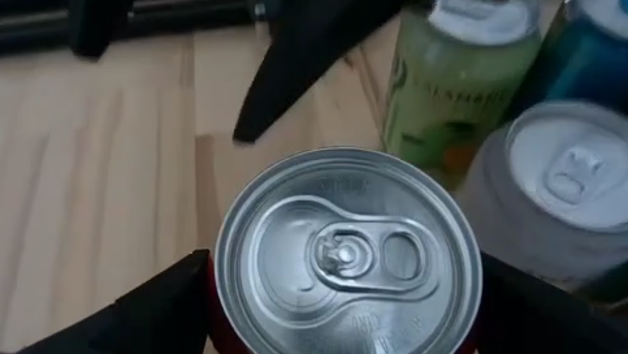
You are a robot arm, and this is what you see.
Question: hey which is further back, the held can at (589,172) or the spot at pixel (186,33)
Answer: The spot at pixel (186,33).

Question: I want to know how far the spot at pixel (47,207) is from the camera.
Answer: Roughly 281 mm.

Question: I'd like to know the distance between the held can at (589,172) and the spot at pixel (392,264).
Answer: Roughly 102 mm.

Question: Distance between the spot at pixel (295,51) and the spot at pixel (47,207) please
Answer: Roughly 240 mm.

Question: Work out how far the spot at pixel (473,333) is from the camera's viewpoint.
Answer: Roughly 88 mm.

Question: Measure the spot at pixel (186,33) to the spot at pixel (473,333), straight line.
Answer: Roughly 355 mm.

